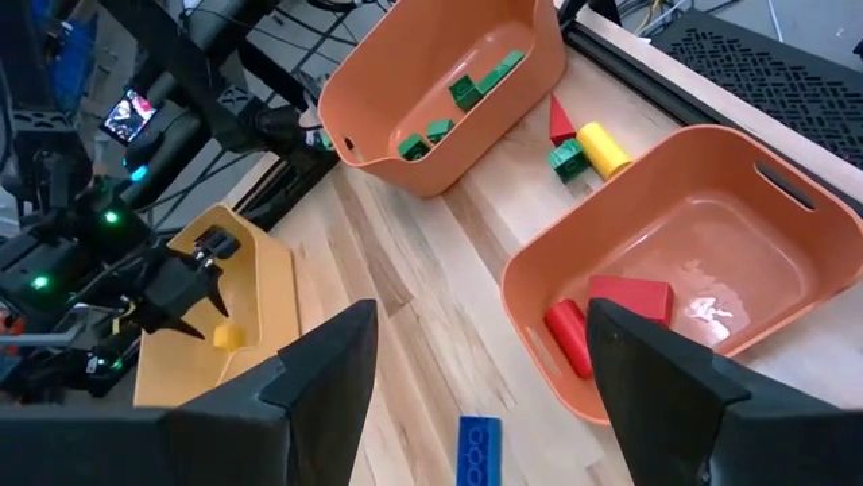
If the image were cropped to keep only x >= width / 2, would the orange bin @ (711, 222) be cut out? no
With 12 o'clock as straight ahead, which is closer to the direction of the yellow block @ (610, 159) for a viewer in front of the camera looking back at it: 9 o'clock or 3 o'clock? 9 o'clock
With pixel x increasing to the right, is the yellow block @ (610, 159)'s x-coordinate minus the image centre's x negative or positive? positive
